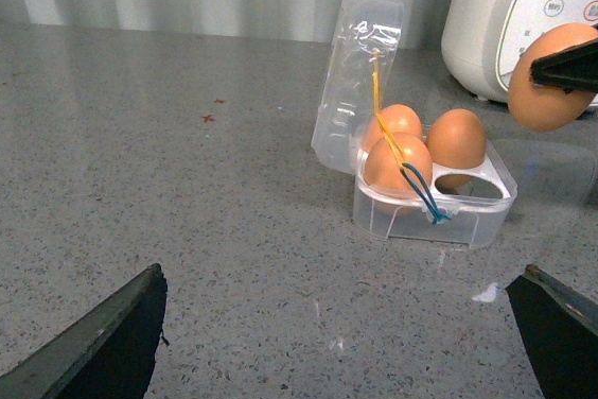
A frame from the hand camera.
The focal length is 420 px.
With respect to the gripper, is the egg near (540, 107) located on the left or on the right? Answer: right
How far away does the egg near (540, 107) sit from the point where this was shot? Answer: 23.9 cm
